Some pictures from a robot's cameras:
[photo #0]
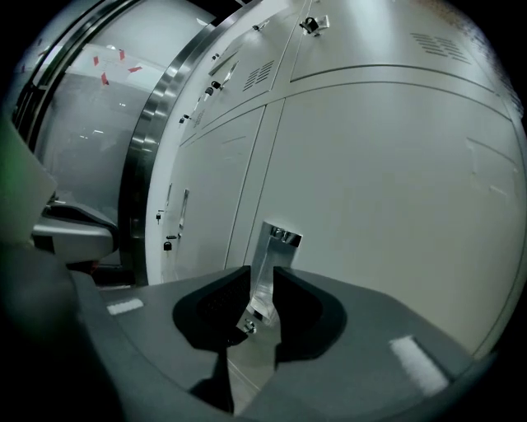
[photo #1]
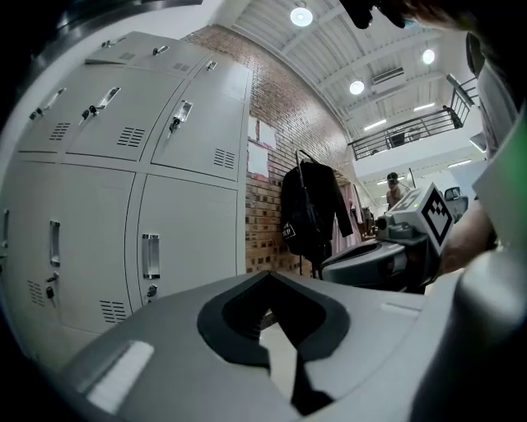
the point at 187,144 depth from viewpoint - 31.6 centimeters
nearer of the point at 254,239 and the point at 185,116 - the point at 185,116
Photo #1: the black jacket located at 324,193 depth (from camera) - 95.2 centimeters
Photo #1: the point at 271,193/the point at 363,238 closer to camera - the point at 271,193
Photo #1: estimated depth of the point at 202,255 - 30.0 centimeters
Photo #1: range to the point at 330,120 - 317.2 centimeters
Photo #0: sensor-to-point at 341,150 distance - 8.4 centimeters
